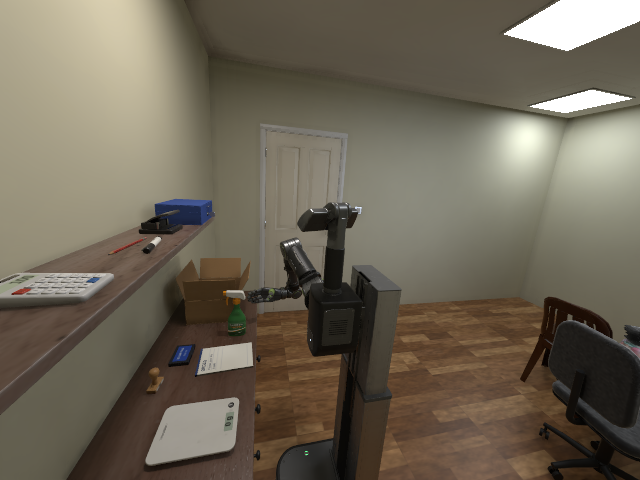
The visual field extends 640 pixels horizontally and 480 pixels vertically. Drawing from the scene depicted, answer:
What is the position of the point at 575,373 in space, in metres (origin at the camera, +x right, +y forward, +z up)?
(1.294, 1.239, -0.676)

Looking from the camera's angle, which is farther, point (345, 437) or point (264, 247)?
point (264, 247)

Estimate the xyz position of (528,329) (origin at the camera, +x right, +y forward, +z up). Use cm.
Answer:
(246.2, 288.9, -105.7)

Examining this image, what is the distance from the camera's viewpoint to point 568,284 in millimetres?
3177

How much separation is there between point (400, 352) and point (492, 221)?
2271mm

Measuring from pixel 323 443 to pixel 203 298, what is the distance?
3.138ft

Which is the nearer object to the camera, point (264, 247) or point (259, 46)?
point (259, 46)

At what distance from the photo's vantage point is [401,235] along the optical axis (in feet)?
9.978

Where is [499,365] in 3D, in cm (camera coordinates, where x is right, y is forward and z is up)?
(165.3, 225.3, -115.6)

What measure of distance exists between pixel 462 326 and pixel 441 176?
1.796m

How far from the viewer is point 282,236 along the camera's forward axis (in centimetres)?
270.1

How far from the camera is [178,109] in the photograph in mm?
1393

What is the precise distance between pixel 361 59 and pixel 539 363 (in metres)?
3.198

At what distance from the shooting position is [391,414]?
1.699 m

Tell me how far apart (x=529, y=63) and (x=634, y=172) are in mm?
1968

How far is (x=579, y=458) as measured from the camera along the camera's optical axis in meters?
1.492

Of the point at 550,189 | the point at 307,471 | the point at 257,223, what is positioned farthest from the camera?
the point at 550,189

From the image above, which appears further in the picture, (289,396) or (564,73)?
(564,73)

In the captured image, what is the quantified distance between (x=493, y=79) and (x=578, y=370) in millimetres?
2377

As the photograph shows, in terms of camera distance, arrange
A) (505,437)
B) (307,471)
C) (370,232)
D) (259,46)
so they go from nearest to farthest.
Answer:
(307,471), (505,437), (259,46), (370,232)

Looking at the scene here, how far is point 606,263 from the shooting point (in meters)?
2.830

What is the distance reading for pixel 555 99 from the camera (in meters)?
2.576

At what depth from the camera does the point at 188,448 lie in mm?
660
